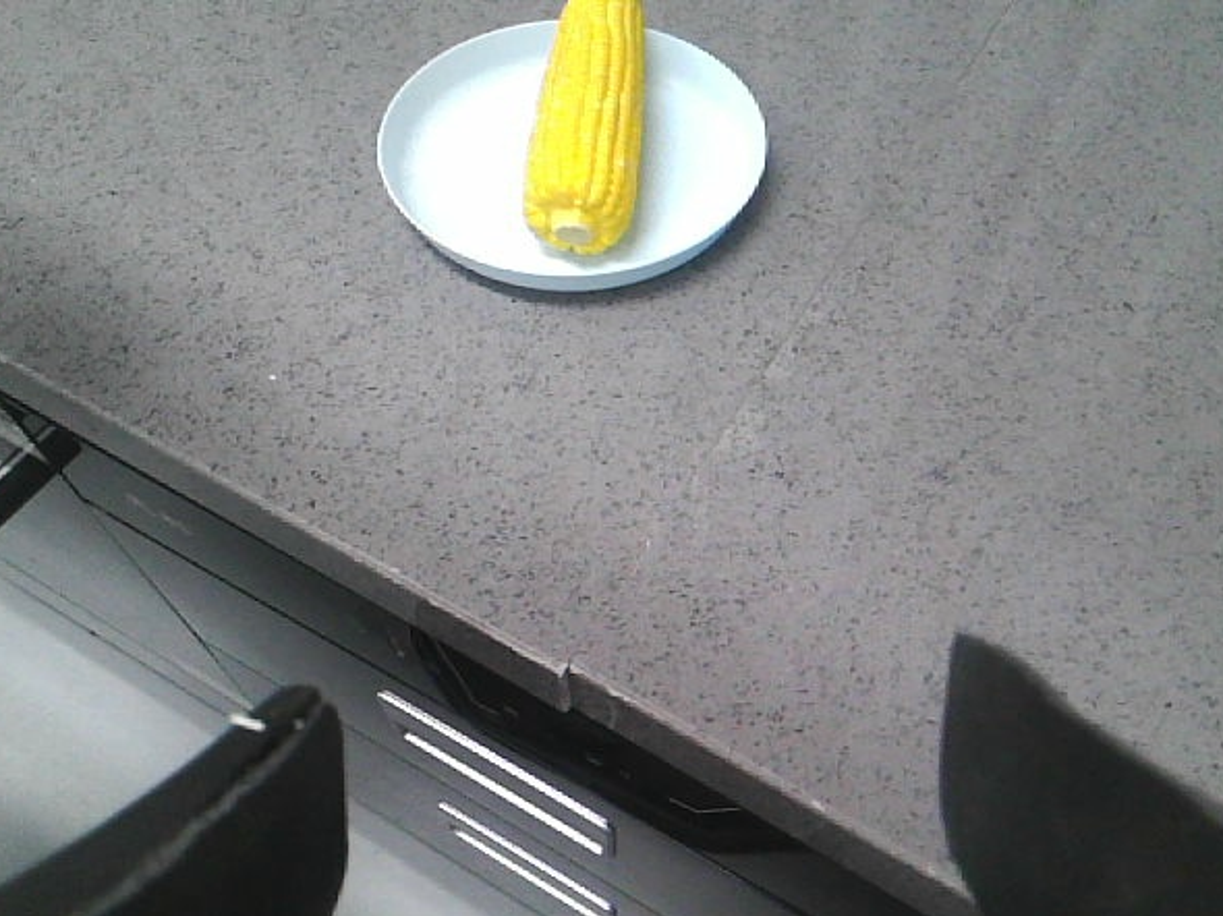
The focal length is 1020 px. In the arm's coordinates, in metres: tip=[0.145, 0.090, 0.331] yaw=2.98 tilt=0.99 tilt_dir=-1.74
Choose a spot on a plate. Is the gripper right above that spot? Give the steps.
Plate: at (459, 158)
Where the gripper would land: below the picture
Offset right in the picture ≈ -0.086 m
Offset up in the picture ≈ 0.378 m
Picture right, in the arm's axes = (cos(yaw), sin(yaw)) = (cos(2.98), sin(2.98)) = (-0.987, 0.161)
Picture up, in the arm's axes = (-sin(yaw), cos(yaw)) = (-0.161, -0.987)
Move = offset right × picture right + offset up × picture up = -0.086 × (-0.987, 0.161) + 0.378 × (-0.161, -0.987) = (0.024, -0.387) m
New position = tip + move = (0.145, 0.090) + (0.024, -0.387) = (0.169, -0.297) m
Length of the move = √(0.024² + (-0.387)²) = 0.388 m
Lined up (within 0.02 m)? 0.388 ≥ 0.02, so no
